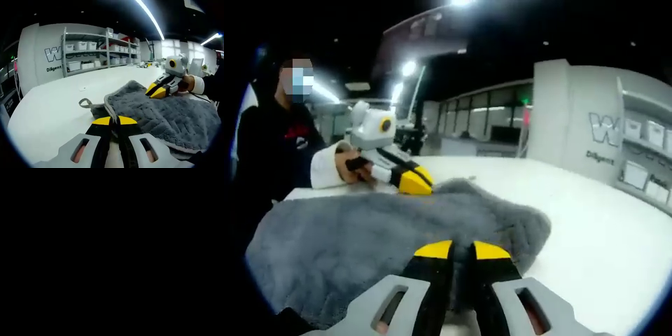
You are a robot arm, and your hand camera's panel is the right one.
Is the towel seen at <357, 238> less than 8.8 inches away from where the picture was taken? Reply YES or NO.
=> YES.
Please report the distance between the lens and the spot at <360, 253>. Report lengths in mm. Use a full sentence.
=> In this image, the depth of the spot at <360, 253> is roughly 91 millimetres.
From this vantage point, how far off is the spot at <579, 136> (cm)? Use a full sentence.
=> Seen from the camera, the spot at <579, 136> lies at a depth of 168.9 centimetres.
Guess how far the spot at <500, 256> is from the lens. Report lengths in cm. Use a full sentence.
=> The depth of the spot at <500, 256> is 8.7 centimetres.
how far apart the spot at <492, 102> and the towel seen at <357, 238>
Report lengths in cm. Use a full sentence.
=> The actual distance between the spot at <492, 102> and the towel seen at <357, 238> is close to 438.5 centimetres.
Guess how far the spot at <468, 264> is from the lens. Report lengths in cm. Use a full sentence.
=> The spot at <468, 264> has a depth from the camera of 9.7 centimetres.
